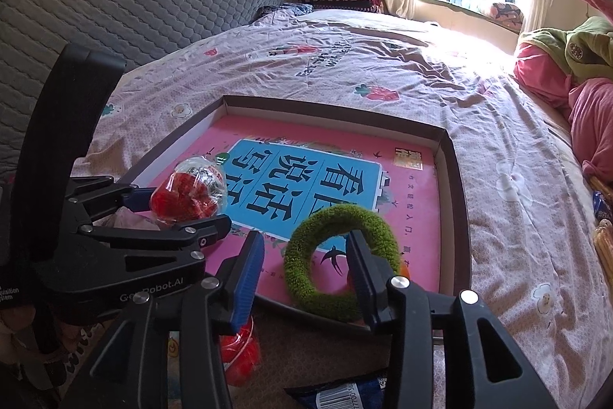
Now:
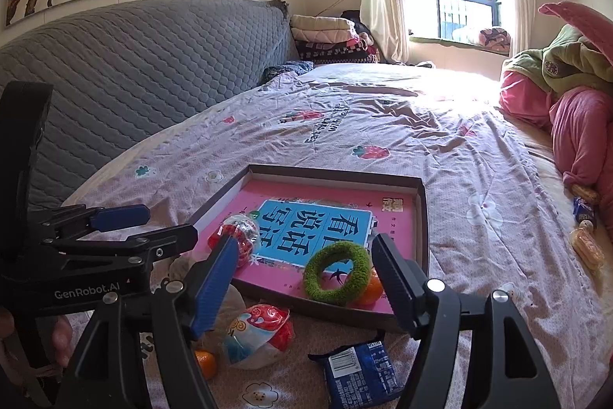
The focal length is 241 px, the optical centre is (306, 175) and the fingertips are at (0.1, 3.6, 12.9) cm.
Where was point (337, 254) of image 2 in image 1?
[335, 225]
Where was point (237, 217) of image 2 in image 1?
[196, 161]
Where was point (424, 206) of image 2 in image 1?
[453, 164]
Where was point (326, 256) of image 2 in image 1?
[319, 228]
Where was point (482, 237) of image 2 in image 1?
[518, 218]
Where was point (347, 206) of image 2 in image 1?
[348, 153]
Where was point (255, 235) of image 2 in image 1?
[222, 190]
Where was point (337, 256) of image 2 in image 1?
[336, 229]
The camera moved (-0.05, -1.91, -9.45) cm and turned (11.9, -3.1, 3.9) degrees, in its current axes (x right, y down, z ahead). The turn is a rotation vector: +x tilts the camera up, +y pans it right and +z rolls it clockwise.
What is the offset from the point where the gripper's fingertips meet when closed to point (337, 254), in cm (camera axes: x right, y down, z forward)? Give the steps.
Same point in image 1: (335, 225)
Lens distortion: too large to triangulate
Depth by eye ≈ 24.0 cm
Right of the camera ≈ 3.2 cm
Down from the camera ≈ 8.2 cm
From the fingertips = (right, down, depth) − fingertips = (3.2, 8.2, 24.0) − (0.1, 3.6, 12.9) = (3.1, 4.6, 11.1) cm
Between the fingers? no
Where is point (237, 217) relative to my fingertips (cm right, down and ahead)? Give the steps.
Same point in image 1: (196, 161)
Lens distortion: too large to triangulate
Depth by eye ≈ 27.6 cm
Right of the camera ≈ -8.3 cm
Down from the camera ≈ 5.0 cm
From the fingertips = (right, down, depth) − fingertips = (-8.3, 5.0, 27.6) − (0.1, 3.6, 12.9) = (-8.4, 1.4, 14.7) cm
Between the fingers? no
